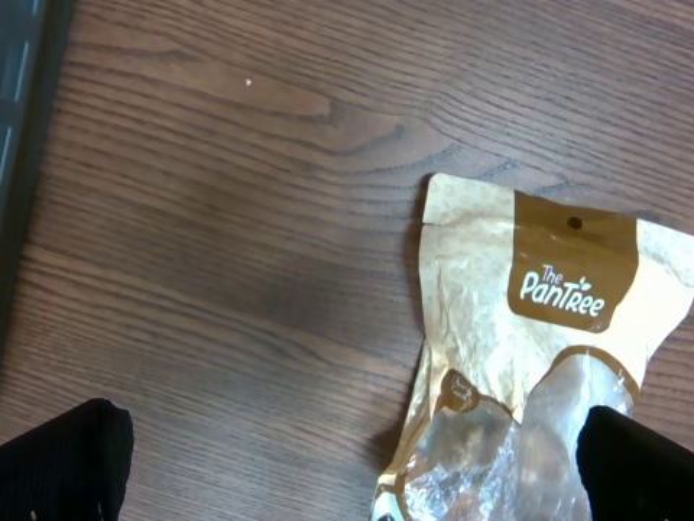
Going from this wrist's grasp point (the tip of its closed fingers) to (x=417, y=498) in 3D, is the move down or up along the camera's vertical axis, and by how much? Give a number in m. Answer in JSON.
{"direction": "down", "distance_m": 0.086}

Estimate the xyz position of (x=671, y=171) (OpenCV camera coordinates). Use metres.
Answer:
(0.174, -0.048, 0.248)

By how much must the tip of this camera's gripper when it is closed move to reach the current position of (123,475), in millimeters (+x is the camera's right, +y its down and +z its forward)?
(-47, 12, 4)

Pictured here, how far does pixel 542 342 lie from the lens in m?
0.227

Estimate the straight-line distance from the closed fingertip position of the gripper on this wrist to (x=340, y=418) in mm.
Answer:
184

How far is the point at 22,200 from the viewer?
245 mm

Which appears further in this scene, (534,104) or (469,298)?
(534,104)

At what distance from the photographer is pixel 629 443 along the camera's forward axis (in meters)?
0.079

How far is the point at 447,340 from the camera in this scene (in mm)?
233

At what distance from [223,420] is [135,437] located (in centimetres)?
5.3

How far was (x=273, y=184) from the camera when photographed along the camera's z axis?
0.250 m

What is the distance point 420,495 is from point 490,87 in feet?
0.693

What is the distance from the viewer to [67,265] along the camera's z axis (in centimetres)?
25.8

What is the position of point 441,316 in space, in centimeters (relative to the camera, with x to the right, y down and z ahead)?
(4.7, 2.7, 23.1)

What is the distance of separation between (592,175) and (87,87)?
0.270 metres

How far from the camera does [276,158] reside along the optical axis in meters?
0.248

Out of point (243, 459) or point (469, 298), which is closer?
point (469, 298)

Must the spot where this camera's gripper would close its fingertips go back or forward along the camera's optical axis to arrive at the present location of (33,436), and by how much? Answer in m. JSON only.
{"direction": "back", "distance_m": 0.021}

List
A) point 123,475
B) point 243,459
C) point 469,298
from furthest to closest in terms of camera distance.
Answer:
1. point 243,459
2. point 469,298
3. point 123,475

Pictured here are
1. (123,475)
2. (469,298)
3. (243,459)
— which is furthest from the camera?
(243,459)

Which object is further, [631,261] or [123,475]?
[631,261]

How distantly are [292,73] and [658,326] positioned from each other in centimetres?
23.5

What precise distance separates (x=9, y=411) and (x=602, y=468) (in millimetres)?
310

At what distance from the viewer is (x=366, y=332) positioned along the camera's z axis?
26.2 cm

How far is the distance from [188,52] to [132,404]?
0.645ft

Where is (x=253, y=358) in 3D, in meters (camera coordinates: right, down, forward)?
(-0.052, 0.055, 0.265)

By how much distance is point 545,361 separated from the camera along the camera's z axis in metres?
0.226
